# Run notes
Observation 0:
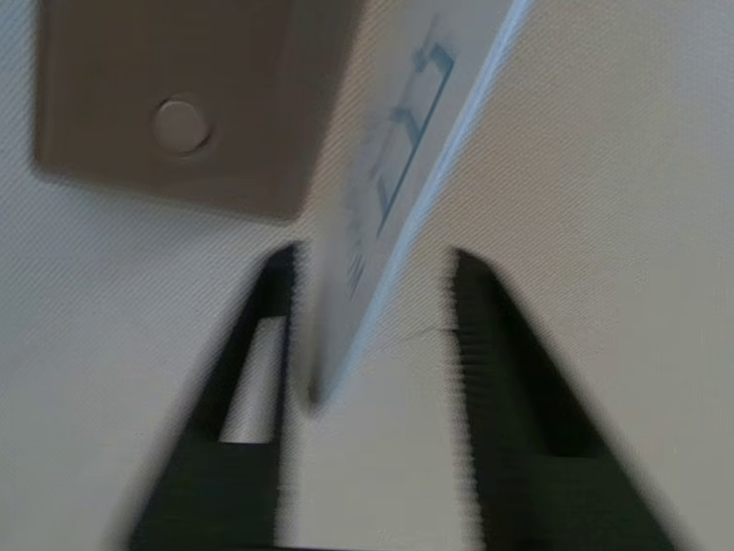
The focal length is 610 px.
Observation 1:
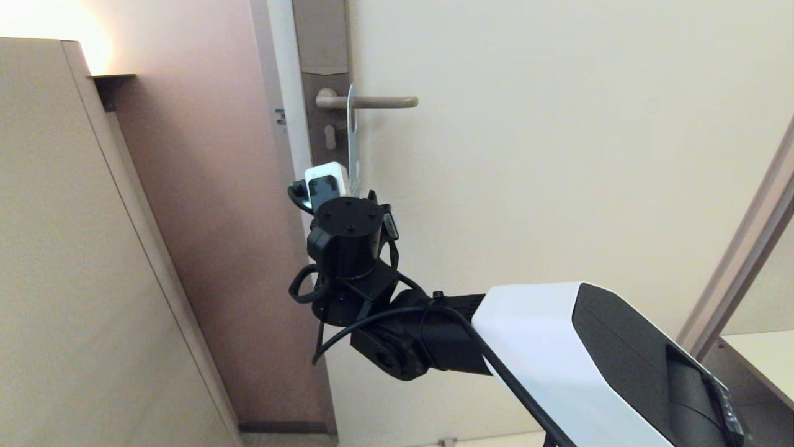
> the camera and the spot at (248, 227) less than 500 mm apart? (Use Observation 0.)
yes
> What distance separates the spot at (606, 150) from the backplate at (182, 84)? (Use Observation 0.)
around 118 mm
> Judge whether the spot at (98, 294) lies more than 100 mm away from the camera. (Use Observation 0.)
yes
